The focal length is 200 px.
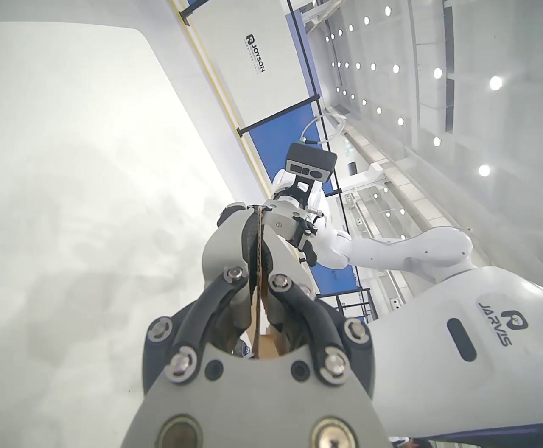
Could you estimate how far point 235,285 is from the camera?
8.6 cm

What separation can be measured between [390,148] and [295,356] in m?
6.905

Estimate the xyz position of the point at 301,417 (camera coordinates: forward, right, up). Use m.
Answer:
(0.048, 0.010, -0.047)

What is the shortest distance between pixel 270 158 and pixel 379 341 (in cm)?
304.8

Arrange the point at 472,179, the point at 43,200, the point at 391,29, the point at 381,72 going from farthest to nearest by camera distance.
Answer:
the point at 381,72 → the point at 391,29 → the point at 472,179 → the point at 43,200

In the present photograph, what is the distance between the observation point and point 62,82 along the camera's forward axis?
254 millimetres

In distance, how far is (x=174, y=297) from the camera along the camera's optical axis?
1.191ft

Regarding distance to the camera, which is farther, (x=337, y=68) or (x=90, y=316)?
(x=337, y=68)

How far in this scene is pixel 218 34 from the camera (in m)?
2.239

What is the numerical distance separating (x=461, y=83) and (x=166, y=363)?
5.295 meters

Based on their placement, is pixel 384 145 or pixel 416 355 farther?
pixel 384 145

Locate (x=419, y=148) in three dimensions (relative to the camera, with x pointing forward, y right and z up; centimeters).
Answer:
(463.4, 381.6, 188.2)

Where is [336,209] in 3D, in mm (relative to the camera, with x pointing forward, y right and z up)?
(3731, 1425, 332)

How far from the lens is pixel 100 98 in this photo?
30.9 centimetres

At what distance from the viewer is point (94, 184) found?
0.275 meters

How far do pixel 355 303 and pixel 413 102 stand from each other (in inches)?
182.42

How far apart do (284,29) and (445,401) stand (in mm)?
3087

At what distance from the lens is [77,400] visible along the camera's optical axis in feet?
0.624

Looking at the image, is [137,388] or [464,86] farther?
[464,86]

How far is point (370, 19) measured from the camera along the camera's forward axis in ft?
14.183

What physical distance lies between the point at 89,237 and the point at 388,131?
6866 mm

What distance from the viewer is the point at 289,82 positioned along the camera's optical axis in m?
2.453

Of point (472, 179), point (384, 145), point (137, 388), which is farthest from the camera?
point (384, 145)
